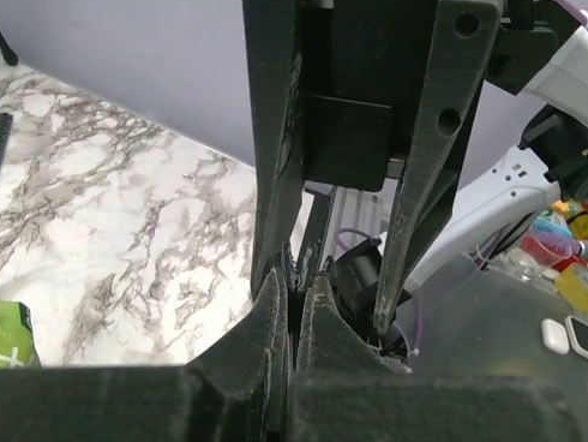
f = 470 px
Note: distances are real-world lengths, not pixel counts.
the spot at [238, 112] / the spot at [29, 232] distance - 36.5 centimetres.
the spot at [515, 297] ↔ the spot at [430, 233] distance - 71.3 centimetres.
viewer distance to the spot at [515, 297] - 82.0 centimetres.
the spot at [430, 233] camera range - 20.6 centimetres.
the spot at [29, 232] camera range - 55.8 centimetres.
